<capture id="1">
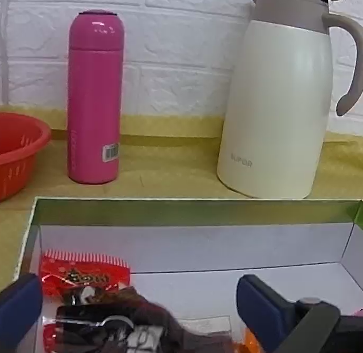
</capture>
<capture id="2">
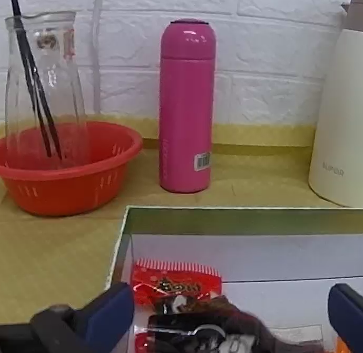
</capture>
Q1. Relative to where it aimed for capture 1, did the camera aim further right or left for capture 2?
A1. left

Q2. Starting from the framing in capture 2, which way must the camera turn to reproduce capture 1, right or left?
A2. right

